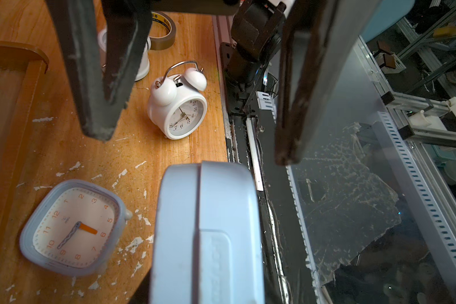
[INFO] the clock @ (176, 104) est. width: 10 centimetres
